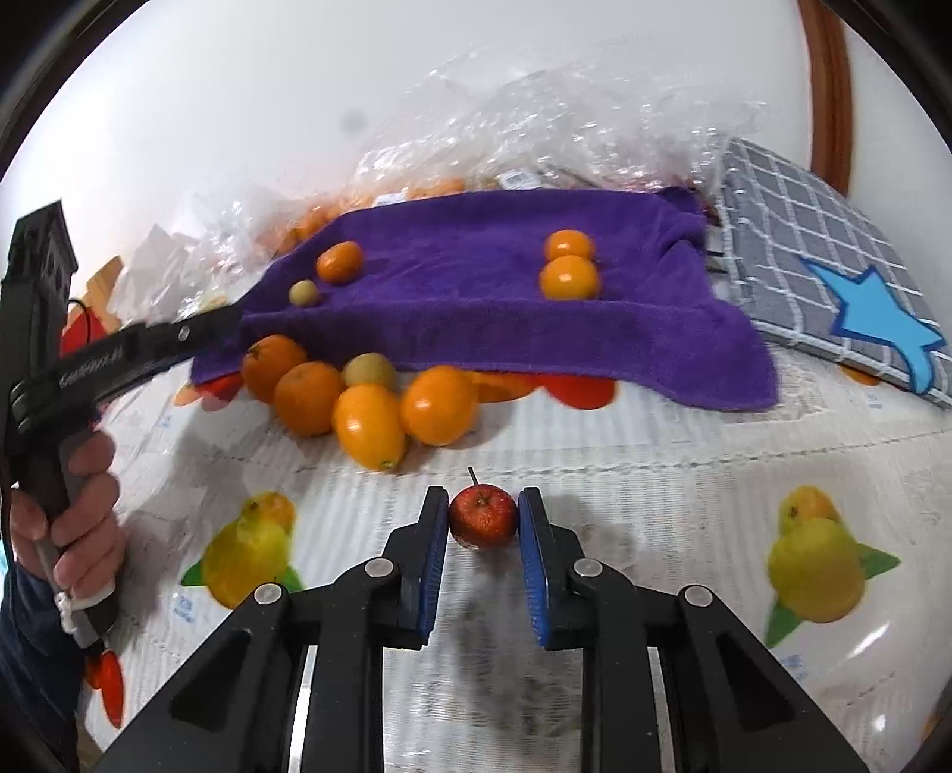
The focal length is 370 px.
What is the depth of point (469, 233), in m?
0.320
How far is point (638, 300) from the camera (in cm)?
20.2
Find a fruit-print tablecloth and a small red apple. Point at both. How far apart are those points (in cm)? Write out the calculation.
Fruit-print tablecloth: pixel (654, 475), depth ≈ 13.5 cm
Small red apple: pixel (482, 516), depth ≈ 10.4 cm
Gap in the image plane ≈ 7.0 cm
Depth gap = 13.5 - 10.4 = 3.1 cm
Distance = √(gap in the image plane² + depth gap²) = √(7.0² + 3.1²) = 7.7 cm
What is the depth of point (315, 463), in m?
0.167
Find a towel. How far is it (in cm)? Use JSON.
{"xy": [476, 285], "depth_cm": 24.6}
